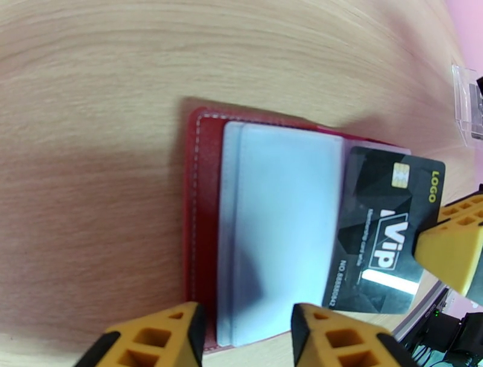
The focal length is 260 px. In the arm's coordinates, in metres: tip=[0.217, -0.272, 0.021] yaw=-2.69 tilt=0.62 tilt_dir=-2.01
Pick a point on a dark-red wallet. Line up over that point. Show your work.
Dark-red wallet: at (196, 199)
Where the gripper would land: (242, 307)
Gap right in the image ≈ -0.016 m
Gap up in the image ≈ 0.045 m
Image right, in the arm's axes = (cos(yaw), sin(yaw)) = (cos(-2.69), sin(-2.69)) = (-0.900, -0.436)
Image up, in the arm's axes = (-sin(yaw), cos(yaw)) = (0.436, -0.900)
Move = gap right × image right + gap up × image up = -0.016 × (-0.900, -0.436) + 0.045 × (0.436, -0.900) = (0.034, -0.034) m
New position = tip + move = (0.217, -0.272) + (0.034, -0.034) = (0.251, -0.306) m
Length of the move = √(0.034² + (-0.034)²) = 0.048 m
Lined up before the move (within 0.02 m)? 0.048 ≥ 0.02, so no
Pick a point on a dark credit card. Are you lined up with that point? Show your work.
Dark credit card: at (386, 235)
Where the gripper would land: (242, 307)
Gap right in the image ≈ 0.069 m
Gap up in the image ≈ 0.024 m
Image right, in the arm's axes = (cos(yaw), sin(yaw)) = (cos(-2.69), sin(-2.69)) = (-0.900, -0.436)
Image up, in the arm's axes = (-sin(yaw), cos(yaw)) = (0.436, -0.900)
Move = gap right × image right + gap up × image up = 0.069 × (-0.900, -0.436) + 0.024 × (0.436, -0.900) = (-0.052, -0.052) m
New position = tip + move = (0.217, -0.272) + (-0.052, -0.052) = (0.165, -0.324) m
Length of the move = √((-0.052)² + (-0.052)²) = 0.074 m
Lined up (within 0.02 m)? 0.074 ≥ 0.02, so no
